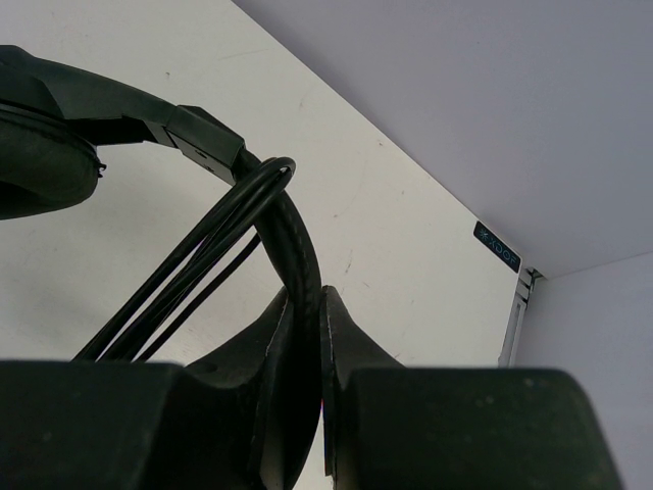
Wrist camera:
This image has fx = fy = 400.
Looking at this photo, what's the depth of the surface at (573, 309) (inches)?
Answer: 24.4 in.
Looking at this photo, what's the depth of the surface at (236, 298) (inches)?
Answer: 17.0 in.
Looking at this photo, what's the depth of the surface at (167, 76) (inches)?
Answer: 18.6 in.
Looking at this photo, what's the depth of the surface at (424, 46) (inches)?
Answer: 19.7 in.
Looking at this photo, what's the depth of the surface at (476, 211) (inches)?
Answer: 25.9 in.
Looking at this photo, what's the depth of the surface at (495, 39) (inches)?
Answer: 18.0 in.
